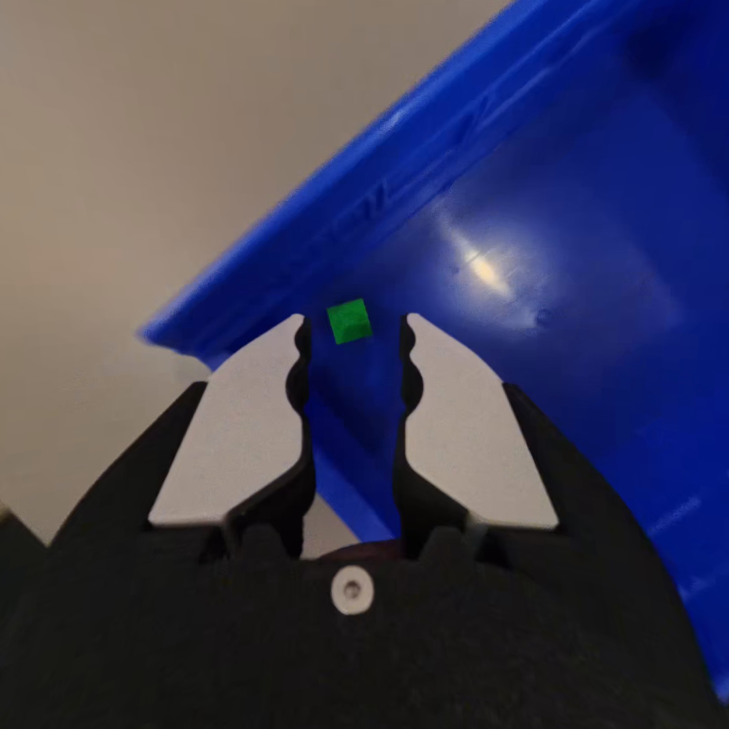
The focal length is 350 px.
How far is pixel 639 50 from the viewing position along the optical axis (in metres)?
0.181

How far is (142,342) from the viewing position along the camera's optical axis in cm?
20.9

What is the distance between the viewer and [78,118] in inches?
7.30

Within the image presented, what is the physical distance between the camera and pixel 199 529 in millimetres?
62

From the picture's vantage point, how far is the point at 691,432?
20.0cm

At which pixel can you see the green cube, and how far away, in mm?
(349, 320), 186 mm

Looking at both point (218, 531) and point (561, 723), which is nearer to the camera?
point (561, 723)

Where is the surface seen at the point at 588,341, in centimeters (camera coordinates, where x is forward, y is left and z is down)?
(20.9, -13.1, -1.5)

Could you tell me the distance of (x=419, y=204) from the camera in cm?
18.4

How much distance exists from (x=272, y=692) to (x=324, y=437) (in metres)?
0.142

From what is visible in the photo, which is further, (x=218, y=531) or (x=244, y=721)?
(x=218, y=531)

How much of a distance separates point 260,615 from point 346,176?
0.342 feet

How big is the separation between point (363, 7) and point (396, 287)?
148 mm

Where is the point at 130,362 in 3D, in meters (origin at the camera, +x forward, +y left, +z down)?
(0.211, 0.141, -0.003)

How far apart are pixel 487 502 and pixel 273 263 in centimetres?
9.8

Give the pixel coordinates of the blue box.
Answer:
(528,380)

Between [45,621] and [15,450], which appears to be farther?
[15,450]

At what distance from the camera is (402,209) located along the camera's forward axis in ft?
0.568

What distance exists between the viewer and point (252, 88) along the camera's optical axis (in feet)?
0.602
